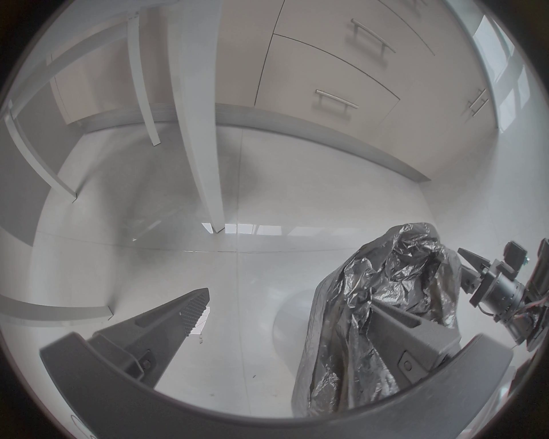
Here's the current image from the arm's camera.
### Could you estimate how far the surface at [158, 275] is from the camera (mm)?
Around 243 mm.

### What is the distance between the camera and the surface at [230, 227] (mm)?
Maybe 333 mm.

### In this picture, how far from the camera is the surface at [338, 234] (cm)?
Roughly 41.4 cm.

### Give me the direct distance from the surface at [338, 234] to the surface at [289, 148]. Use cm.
I'd say 35.4 cm.

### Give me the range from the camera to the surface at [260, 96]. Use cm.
I'd say 35.5 cm.

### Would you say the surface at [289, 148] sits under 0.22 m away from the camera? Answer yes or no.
No.

